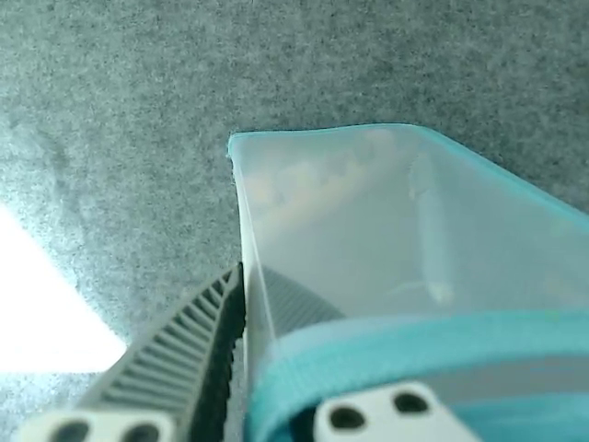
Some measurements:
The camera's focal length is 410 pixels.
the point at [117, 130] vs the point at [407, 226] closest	The point at [407, 226]
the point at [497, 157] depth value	250 mm
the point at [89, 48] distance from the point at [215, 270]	162 mm
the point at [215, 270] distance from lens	260 mm
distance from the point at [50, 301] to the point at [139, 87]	147 mm
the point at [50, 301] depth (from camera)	265 mm
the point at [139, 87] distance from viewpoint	263 mm
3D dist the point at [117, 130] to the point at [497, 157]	235 mm
